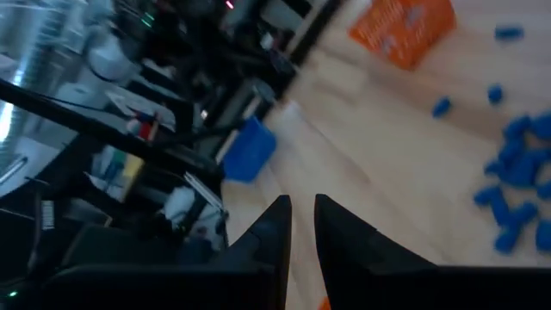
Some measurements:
<question>Is it the case that pixel (394, 71) lies farther from the camera than pixel (46, 66)?</question>
<answer>No</answer>
<question>Please tell me the depth of pixel (156, 194) as seen from the camera. (Unit: millimeters) Number only.</question>
<answer>2718</answer>
<question>What is the true 3D distance from pixel (156, 194) to pixel (199, 60), in millimeters? Number only.</question>
<answer>2565</answer>
<question>Please tell me the depth of pixel (199, 41) as seen from the camera. (Unit: millimeters) Number only.</question>
<answer>440</answer>
